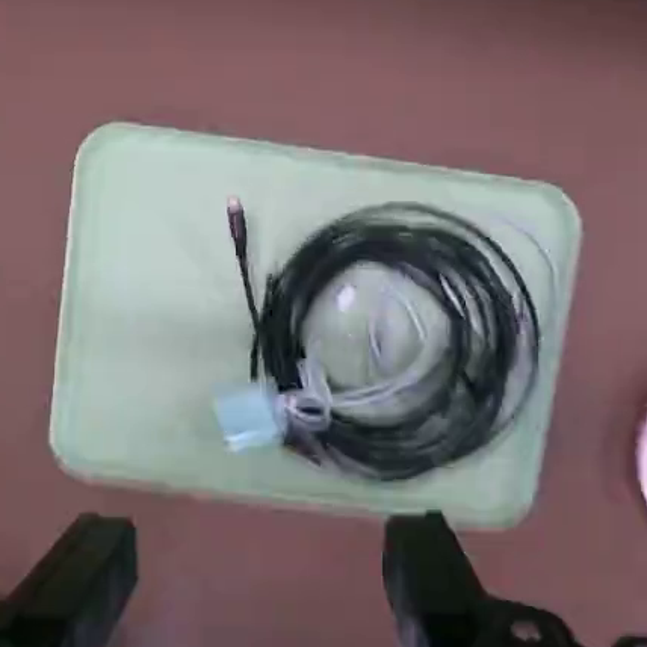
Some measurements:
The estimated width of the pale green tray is 27.2 centimeters.
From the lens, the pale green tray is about 44.7 centimeters away.
